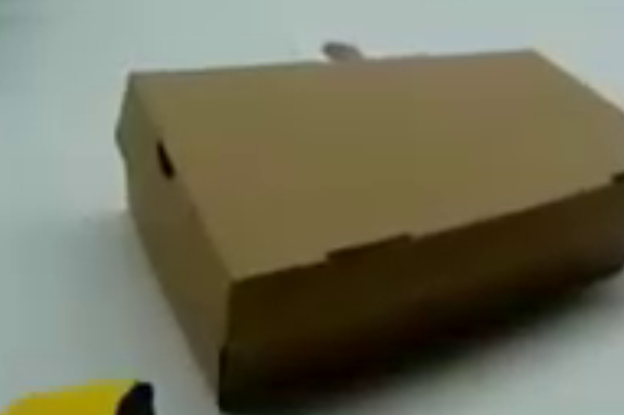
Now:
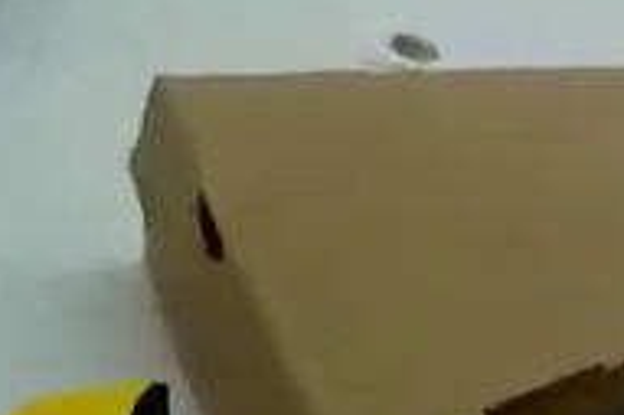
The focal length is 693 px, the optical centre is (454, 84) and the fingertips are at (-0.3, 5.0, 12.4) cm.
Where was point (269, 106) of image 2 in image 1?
[214, 87]
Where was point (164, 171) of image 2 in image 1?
[137, 136]
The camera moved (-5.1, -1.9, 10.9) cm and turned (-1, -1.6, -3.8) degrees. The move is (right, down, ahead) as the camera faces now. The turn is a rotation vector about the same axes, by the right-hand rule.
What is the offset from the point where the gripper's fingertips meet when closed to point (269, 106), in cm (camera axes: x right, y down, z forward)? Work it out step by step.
In image 1: (214, 87)
Lens distortion: small
Without the rotation = (214, 87) rotated by (1, 1.6, 3.8) degrees = (236, 60)
Shift in y = 60 - 106 = -46 px
Pixels from centre = 60 - 84 = -24 px
Depth = (focal length · move down - pixels from centre · move ahead) / shift = (693 · (-1.9) - (-24) · 10.9) / (-46) = (-1316.7 - (-261.6)) / (-46) = -1055.1 / (-46) = 22.9 cm
Right of the camera ≈ -6.3 cm
Down from the camera ≈ 0.7 cm
Offset = (right, down, depth) - fingertips = (-6.3, 0.7, 22.9) - (-0.3, 5.0, 12.4) = (-6.0, -4.3, 10.5) cm
If I closed now, would that point be between the fingertips? no
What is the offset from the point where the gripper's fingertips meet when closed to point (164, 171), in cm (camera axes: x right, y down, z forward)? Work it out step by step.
In image 1: (137, 136)
Lens distortion: noticeable, but triangulation still works here
Without the rotation = (137, 136) rotated by (1, 1.6, 3.8) degrees = (158, 103)
Shift in y = 103 - 171 = -68 px
Pixels from centre = 103 - 84 = 19 px
Depth = (focal length · move down - pixels from centre · move ahead) / shift = (693 · (-1.9) - 19 · 10.9) / (-68) = (-1316.7 - 207.1) / (-68) = -1523.8 / (-68) = 22.4 cm
Right of the camera ≈ -10.1 cm
Down from the camera ≈ 3.0 cm
Offset = (right, down, depth) - fingertips = (-10.1, 3.0, 22.4) - (-0.3, 5.0, 12.4) = (-9.8, -2.0, 10.0) cm
If I closed now, would that point be between the fingertips? no
